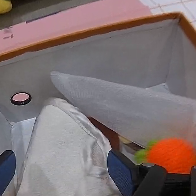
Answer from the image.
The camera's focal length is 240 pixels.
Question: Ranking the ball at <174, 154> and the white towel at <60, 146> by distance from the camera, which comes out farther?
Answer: The white towel

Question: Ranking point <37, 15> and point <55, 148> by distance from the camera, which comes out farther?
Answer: Point <37, 15>

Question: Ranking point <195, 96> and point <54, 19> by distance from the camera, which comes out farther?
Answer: Point <54, 19>

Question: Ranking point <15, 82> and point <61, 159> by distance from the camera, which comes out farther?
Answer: Point <15, 82>

